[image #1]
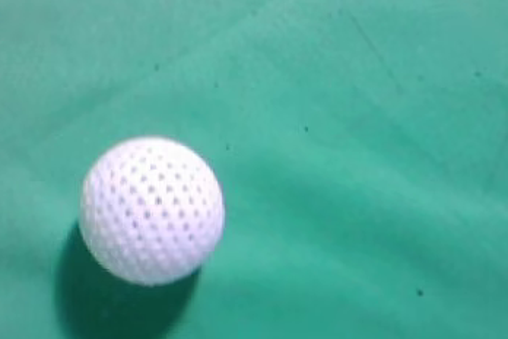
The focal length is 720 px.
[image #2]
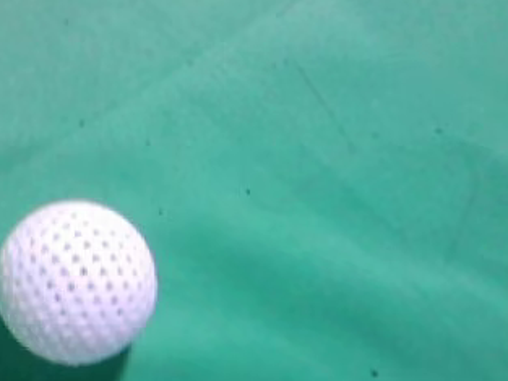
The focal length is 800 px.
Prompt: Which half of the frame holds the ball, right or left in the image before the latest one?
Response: Left

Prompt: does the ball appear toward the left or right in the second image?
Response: Left

